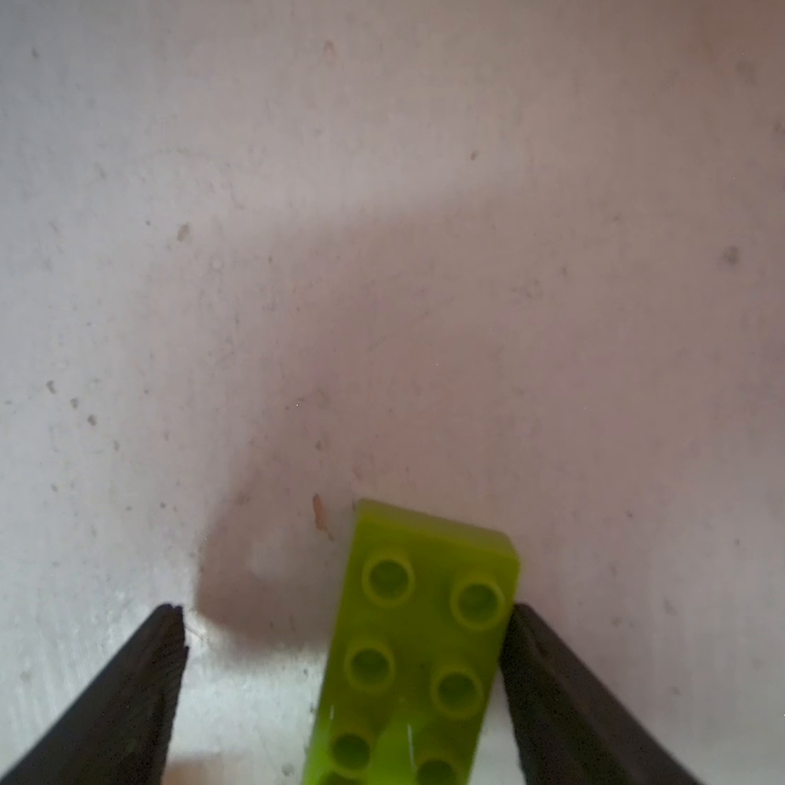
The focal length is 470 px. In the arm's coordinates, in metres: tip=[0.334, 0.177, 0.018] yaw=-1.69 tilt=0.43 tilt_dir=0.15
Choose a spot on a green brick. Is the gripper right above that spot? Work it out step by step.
Green brick: pixel (430, 578)
Spot straight below the gripper: (330, 631)
Error right in the picture ≈ 0.019 m
Error up in the picture ≈ 0.013 m
Picture right, in the arm's axes = (cos(yaw), sin(yaw)) = (cos(-1.69), sin(-1.69)) = (-0.119, -0.993)
Picture up, in the arm's axes = (-sin(yaw), cos(yaw)) = (0.993, -0.119)
Move = error right × picture right + error up × picture up = 0.019 × (-0.119, -0.993) + 0.013 × (0.993, -0.119) = (0.011, -0.020) m
New position = tip + move = (0.334, 0.177) + (0.011, -0.020) = (0.345, 0.157) m
Distance to move = √(0.011² + (-0.020)²) = 0.023 m
Lined up (within 0.02 m)? 0.023 ≥ 0.02, so no
